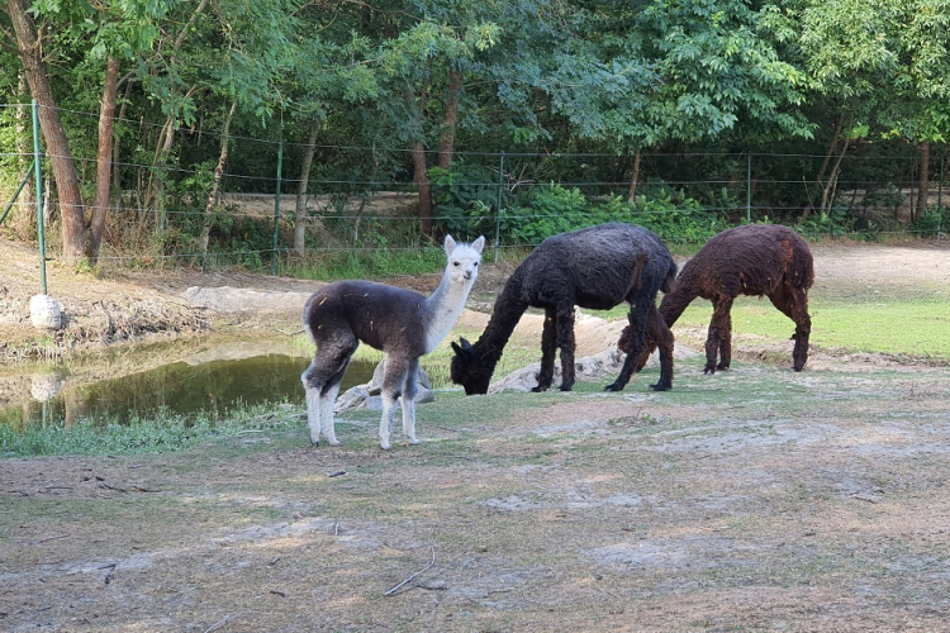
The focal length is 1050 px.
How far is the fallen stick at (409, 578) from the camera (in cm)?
459.0
